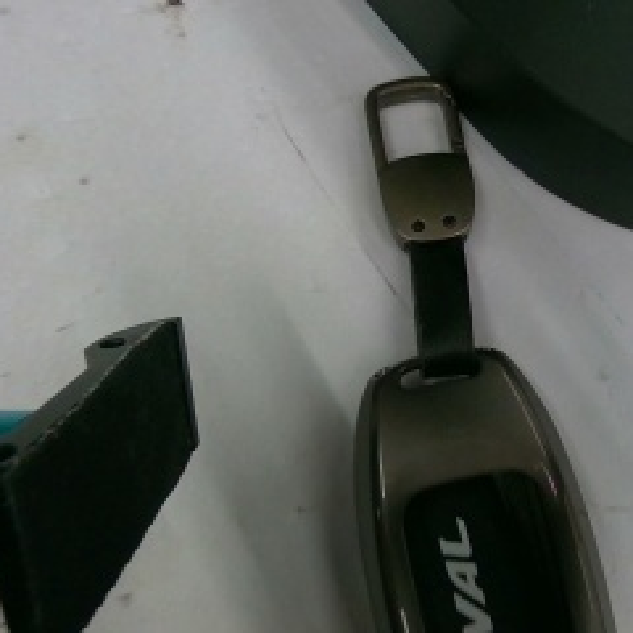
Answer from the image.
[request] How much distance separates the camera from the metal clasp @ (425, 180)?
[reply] about 0.125 m
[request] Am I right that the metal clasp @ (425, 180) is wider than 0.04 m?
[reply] no
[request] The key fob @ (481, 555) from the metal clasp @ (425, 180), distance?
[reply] about 0.076 m
